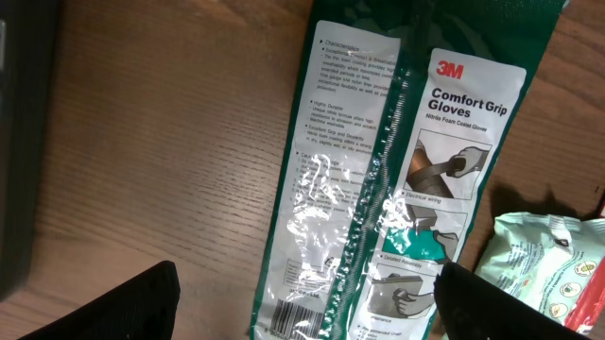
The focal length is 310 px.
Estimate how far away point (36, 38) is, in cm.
17.8
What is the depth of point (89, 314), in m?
0.063
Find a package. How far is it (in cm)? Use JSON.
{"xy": [419, 67], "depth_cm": 17.8}
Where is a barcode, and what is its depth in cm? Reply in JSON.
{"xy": [295, 321], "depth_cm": 22.8}
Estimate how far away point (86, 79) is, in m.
0.203
